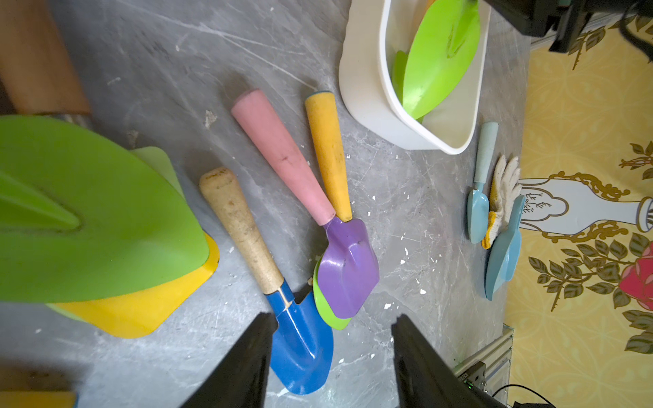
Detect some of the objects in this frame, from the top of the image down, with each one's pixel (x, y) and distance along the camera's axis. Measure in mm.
1. green trowel: [445, 44]; 213 mm
2. white glove: [505, 188]; 485 mm
3. blue trowel: [478, 204]; 405 mm
4. purple trowel: [349, 271]; 195 mm
5. blue trowel: [302, 350]; 197 mm

